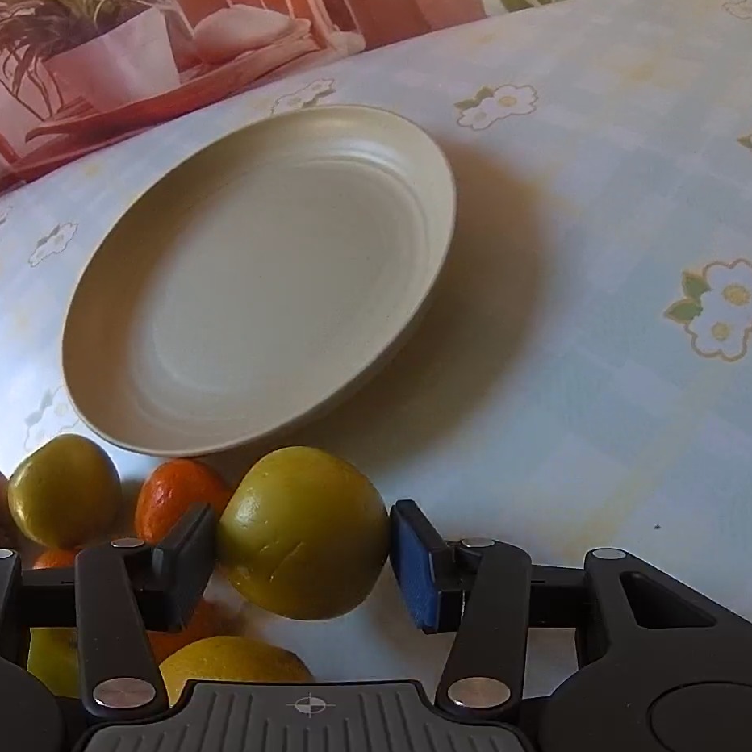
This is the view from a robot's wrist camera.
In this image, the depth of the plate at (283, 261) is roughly 27.6cm.
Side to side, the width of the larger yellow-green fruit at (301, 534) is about 3.6cm.
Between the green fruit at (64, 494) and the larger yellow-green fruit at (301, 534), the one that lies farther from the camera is the green fruit.
